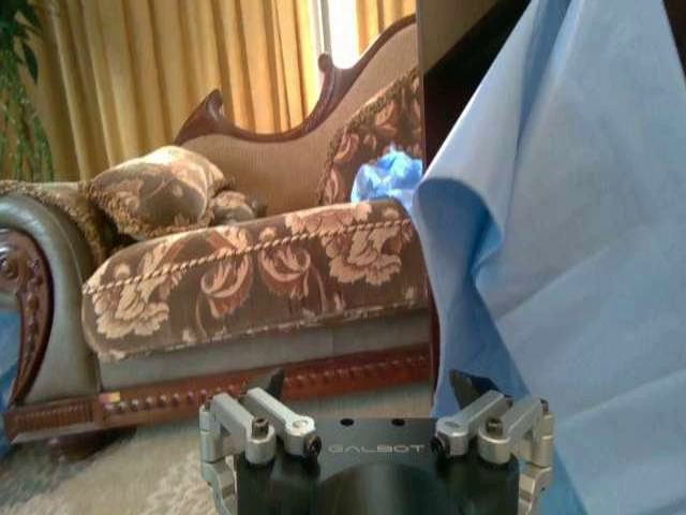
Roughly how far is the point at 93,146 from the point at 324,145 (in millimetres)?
1780

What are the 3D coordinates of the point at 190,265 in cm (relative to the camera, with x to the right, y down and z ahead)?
(-40.1, 0.4, 88.7)

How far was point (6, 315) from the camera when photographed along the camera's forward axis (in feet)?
3.364

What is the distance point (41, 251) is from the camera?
915 mm

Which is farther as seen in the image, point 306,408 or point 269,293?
point 306,408

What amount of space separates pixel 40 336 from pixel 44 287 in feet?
0.349

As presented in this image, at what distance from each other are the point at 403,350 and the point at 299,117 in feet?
5.310

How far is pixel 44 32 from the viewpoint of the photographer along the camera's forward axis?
2205 millimetres

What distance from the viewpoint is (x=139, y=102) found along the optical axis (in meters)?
2.340

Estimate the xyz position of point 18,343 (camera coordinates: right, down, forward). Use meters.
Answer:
(-0.981, 0.180, 1.031)

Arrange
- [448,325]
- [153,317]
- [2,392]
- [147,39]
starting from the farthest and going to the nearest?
[147,39] → [2,392] → [153,317] → [448,325]

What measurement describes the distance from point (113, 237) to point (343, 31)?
5.796 ft

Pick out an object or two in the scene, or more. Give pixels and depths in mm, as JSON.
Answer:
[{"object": "garbage bag", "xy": [568, 236], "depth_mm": 191}]

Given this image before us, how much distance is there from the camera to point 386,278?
35.17 inches

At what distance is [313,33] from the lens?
7.341ft

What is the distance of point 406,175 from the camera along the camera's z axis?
1.284m

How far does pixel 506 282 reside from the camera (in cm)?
19.9

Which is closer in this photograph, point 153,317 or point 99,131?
point 153,317
